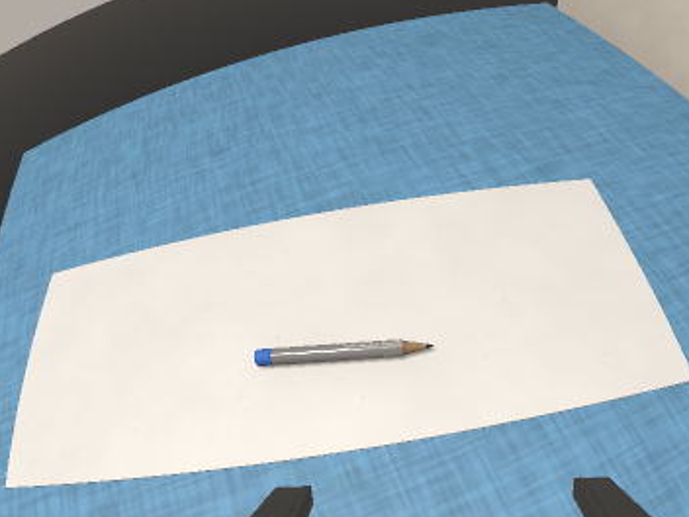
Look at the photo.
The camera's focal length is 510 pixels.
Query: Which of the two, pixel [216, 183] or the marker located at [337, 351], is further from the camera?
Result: Pixel [216, 183] is further.
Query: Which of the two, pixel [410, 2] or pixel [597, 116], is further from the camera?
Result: Pixel [410, 2] is further.
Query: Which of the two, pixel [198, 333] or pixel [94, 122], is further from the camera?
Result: Pixel [94, 122] is further.
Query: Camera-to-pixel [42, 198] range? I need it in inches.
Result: Close to 20.9 inches.
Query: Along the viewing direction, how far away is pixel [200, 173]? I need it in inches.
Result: I'd estimate 19.4 inches.
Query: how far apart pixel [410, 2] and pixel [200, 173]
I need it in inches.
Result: That's roughly 94.8 inches.
